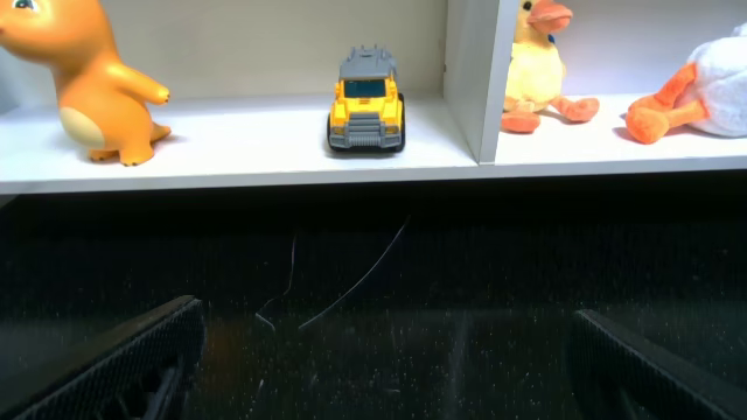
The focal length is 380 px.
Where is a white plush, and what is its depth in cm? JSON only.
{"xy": [719, 56], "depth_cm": 28.8}
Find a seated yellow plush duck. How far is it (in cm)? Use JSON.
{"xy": [538, 68], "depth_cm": 32.9}
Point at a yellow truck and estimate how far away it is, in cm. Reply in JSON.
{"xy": [367, 116], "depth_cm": 28.1}
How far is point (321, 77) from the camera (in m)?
0.445
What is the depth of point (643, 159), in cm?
28.2
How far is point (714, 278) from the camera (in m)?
0.308
